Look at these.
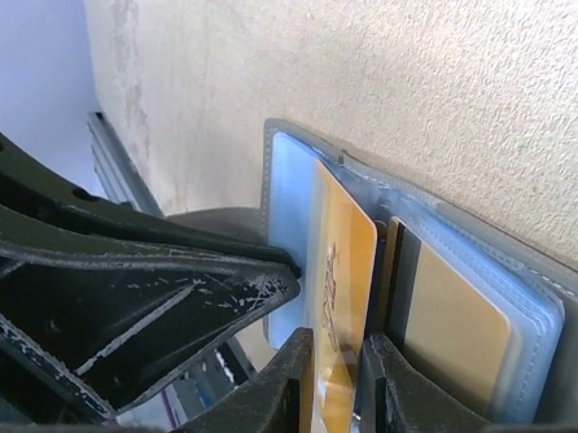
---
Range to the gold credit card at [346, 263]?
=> I'd say 14.3 cm.
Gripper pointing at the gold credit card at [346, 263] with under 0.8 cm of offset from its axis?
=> no
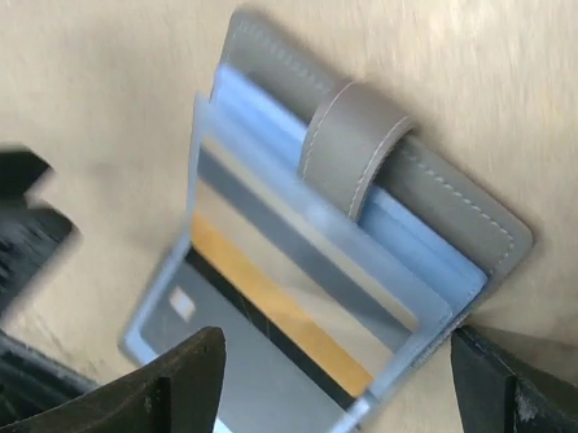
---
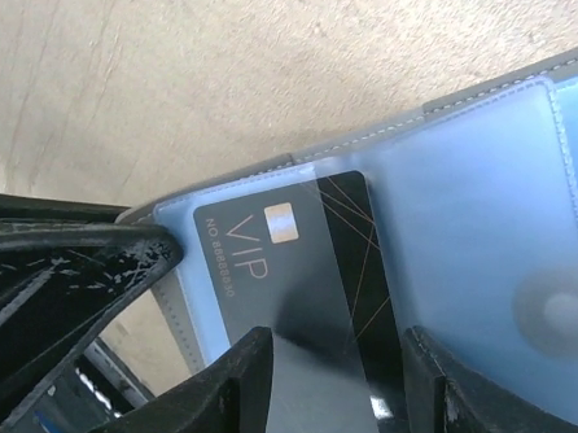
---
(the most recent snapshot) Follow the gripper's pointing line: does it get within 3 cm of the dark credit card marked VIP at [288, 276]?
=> yes
